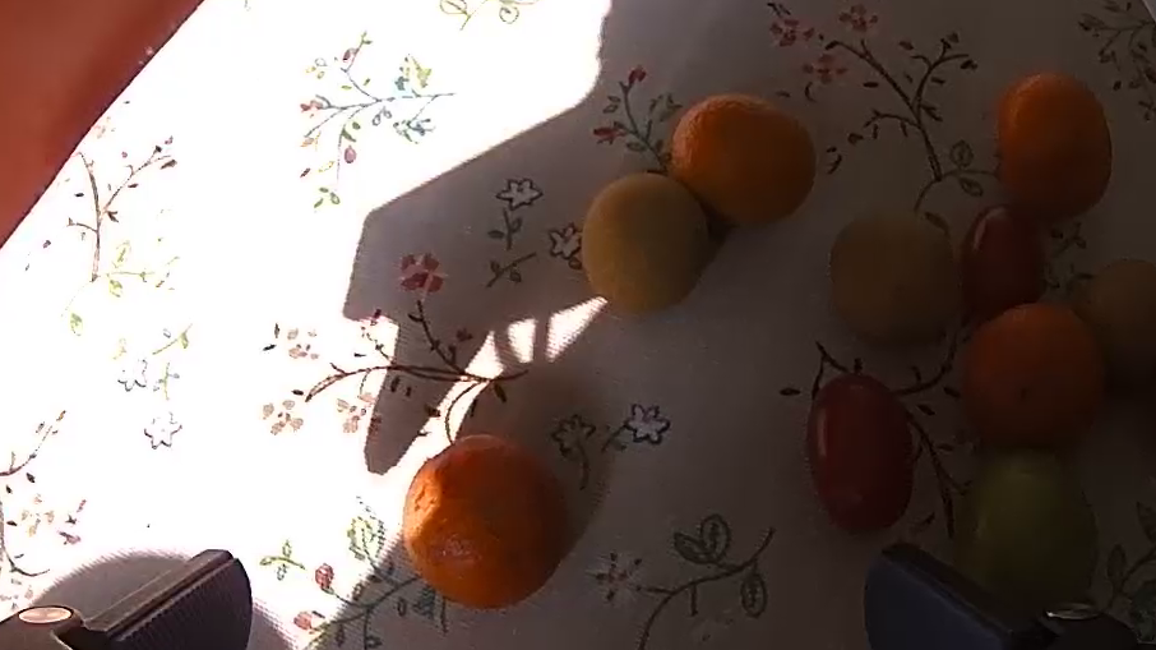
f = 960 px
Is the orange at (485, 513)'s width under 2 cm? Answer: No
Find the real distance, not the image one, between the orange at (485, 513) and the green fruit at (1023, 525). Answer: 9.7 cm
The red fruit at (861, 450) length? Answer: 3.0 cm
